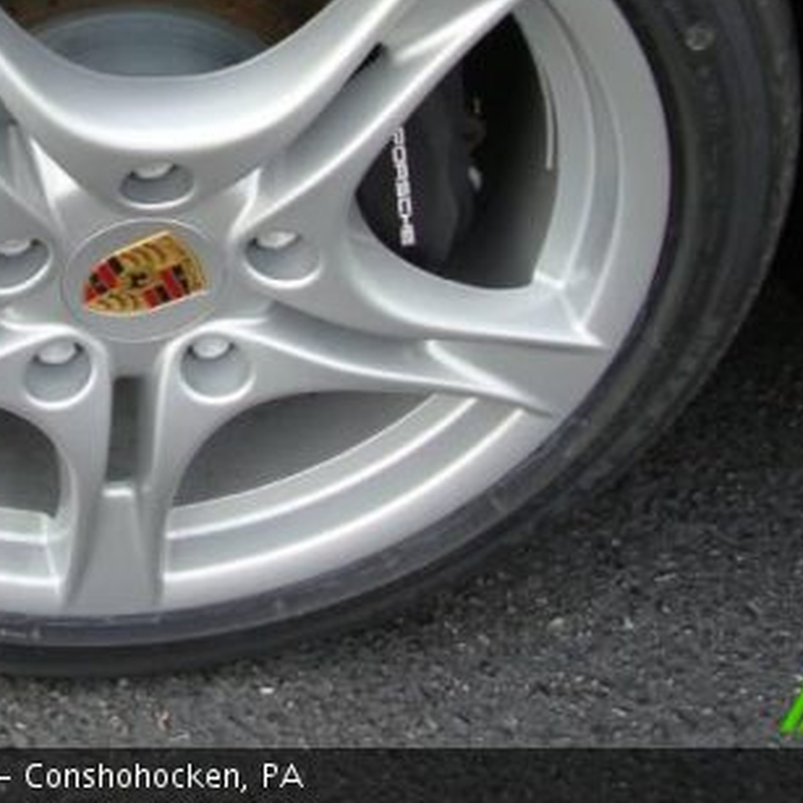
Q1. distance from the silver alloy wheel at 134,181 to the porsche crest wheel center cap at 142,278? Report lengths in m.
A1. The estimated distance from the porsche crest wheel center cap at 142,278 to the silver alloy wheel at 134,181 is 0.06 m.

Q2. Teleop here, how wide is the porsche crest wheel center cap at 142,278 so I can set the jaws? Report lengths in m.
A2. Width-wise, the porsche crest wheel center cap at 142,278 comes in at 0.07 m.

